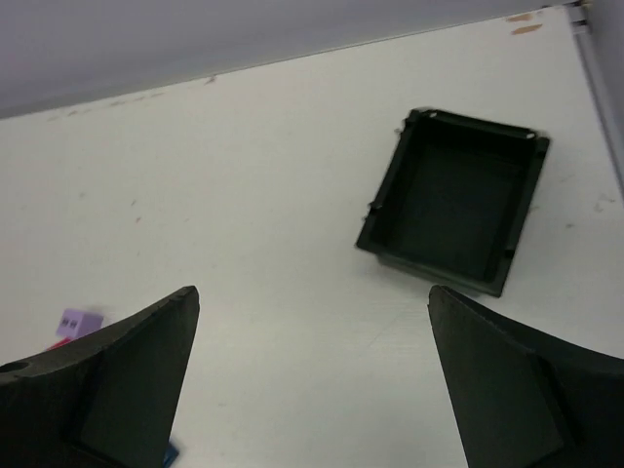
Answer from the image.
(1) Let me know the depth of the point at (548, 59). Use centimeters. A rough figure will do. Just the number.
Solution: 41
(2) Let me know the depth of the point at (568, 289). Use centimeters. A rough figure will do. Just the number.
Solution: 34
(3) Let me know the depth of the point at (69, 284). Use centimeters. A rough figure will do. Just the number.
Solution: 48
